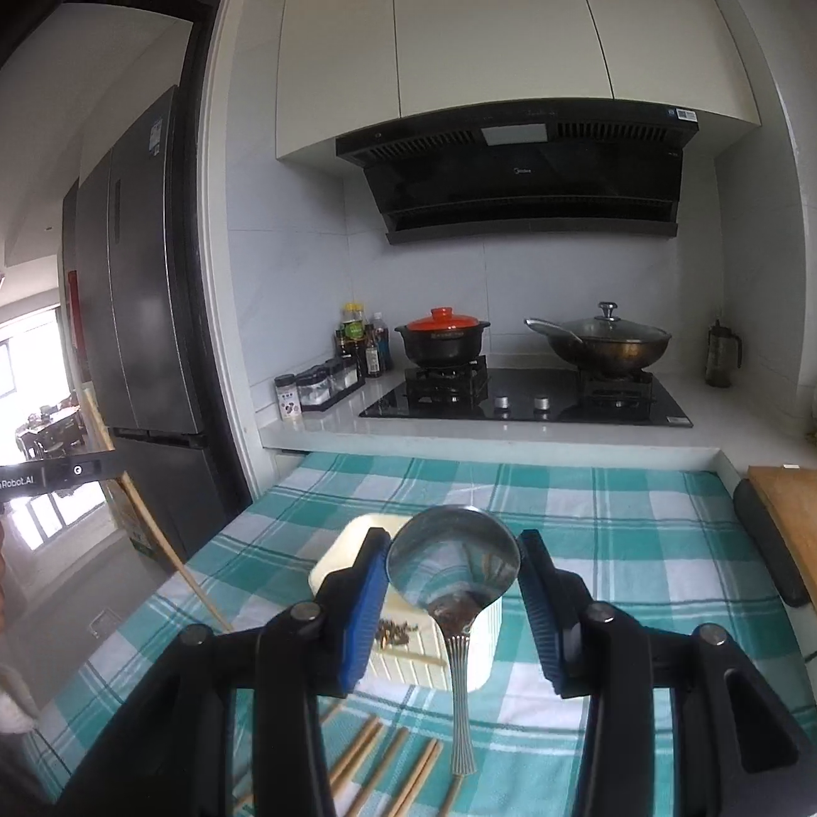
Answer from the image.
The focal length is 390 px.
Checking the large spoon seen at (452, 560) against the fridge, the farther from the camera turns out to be the fridge.
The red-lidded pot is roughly 0.22 m across.
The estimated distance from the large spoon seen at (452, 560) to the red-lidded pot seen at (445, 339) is 0.86 m.
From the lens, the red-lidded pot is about 0.93 m away.
